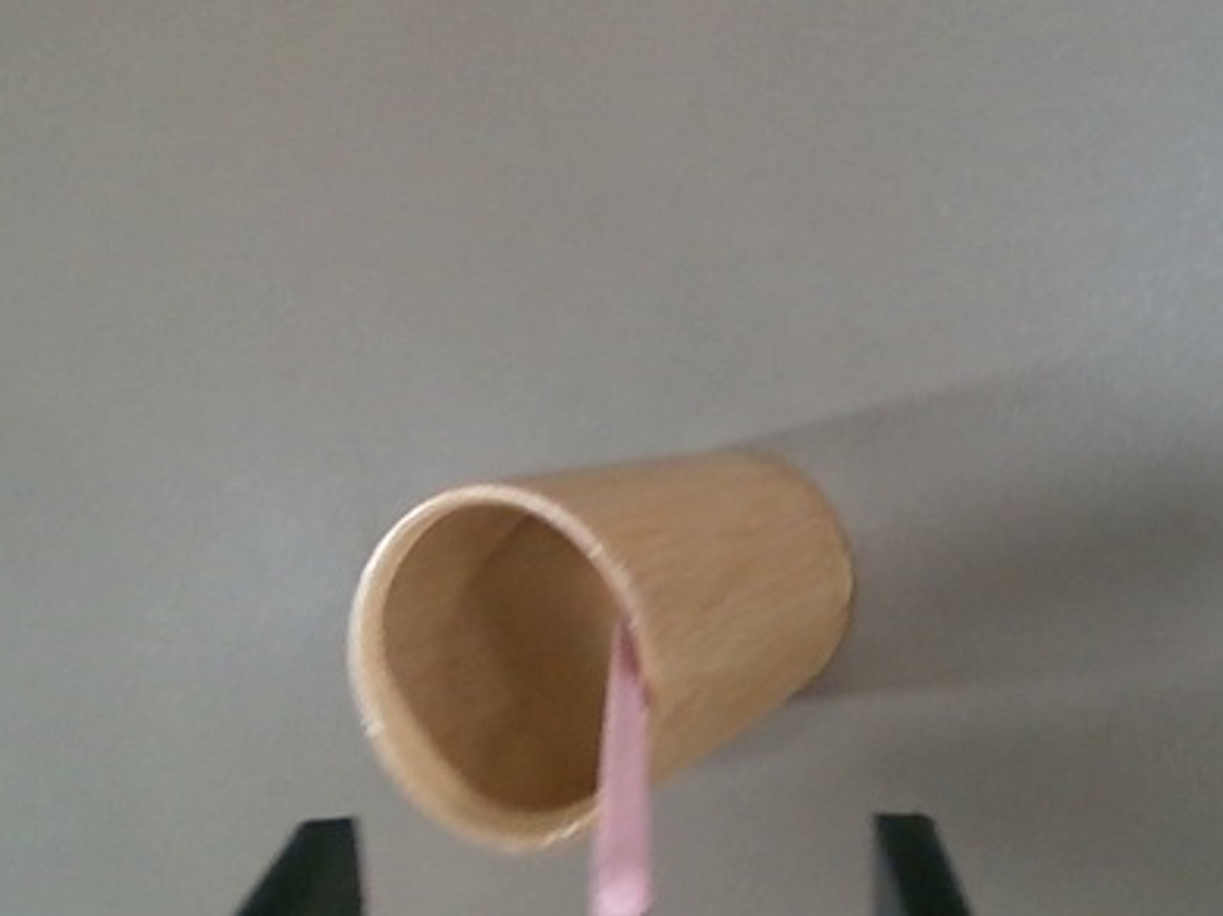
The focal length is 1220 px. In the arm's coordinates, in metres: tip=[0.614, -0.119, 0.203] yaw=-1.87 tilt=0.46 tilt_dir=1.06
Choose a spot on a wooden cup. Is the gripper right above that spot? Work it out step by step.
Wooden cup: at (493, 591)
Going straight down, the gripper lands at: (966, 608)
Gap right in the picture ~ -0.114 m
Gap up in the picture ~ 0.010 m
Picture right, in the arm's axes = (cos(yaw), sin(yaw)) = (cos(-1.87), sin(-1.87)) = (-0.295, -0.956)
Picture up, in the arm's axes = (-sin(yaw), cos(yaw)) = (0.956, -0.295)
Move = gap right * picture right + gap up * picture up = -0.114 * (-0.295, -0.956) + 0.010 * (0.956, -0.295) = (0.043, 0.106) m
Goal = tip + move = (0.614, -0.119) + (0.043, 0.106) = (0.657, -0.013) m
Length of the move = sqrt(0.043**2 + 0.106**2) = 0.114 m
Lined up (within 0.02 m)? 0.114 >= 0.02, so no
